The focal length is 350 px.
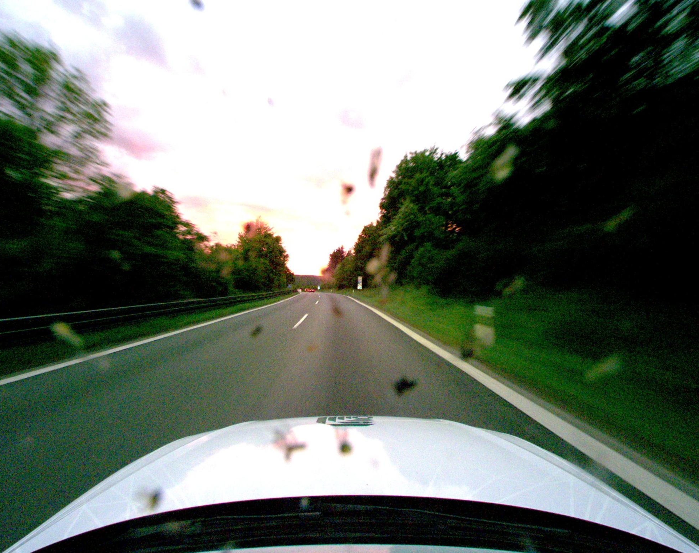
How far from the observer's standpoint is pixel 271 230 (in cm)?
7216

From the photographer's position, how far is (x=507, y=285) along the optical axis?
14170 mm

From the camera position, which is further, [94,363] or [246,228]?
[246,228]

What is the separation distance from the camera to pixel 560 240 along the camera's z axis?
35.0 feet

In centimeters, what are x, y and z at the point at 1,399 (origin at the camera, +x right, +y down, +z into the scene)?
(-494, 172, 474)

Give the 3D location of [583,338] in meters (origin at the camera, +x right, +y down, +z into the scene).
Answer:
(4.39, 1.15, 6.62)

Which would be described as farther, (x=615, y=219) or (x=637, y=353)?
(x=615, y=219)

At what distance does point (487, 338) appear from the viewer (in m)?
8.91

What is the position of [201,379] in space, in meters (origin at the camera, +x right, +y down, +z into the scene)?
(-2.48, 1.70, 5.68)

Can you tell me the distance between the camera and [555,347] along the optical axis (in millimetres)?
7093

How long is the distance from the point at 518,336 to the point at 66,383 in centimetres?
921

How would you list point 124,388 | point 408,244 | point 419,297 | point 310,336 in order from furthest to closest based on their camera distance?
point 408,244, point 419,297, point 310,336, point 124,388

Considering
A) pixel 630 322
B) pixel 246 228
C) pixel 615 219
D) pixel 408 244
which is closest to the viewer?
pixel 630 322

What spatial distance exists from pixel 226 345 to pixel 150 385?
3.70 meters

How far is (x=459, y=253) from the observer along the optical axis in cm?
1902

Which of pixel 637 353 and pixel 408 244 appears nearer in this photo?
pixel 637 353

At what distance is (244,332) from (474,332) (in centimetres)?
724

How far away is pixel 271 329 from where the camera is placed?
1222cm

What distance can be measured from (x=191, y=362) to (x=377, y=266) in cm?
5289

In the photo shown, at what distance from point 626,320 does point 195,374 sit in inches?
294

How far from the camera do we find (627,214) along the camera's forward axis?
315 inches

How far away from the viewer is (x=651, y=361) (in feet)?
15.9

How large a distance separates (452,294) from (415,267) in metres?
12.9
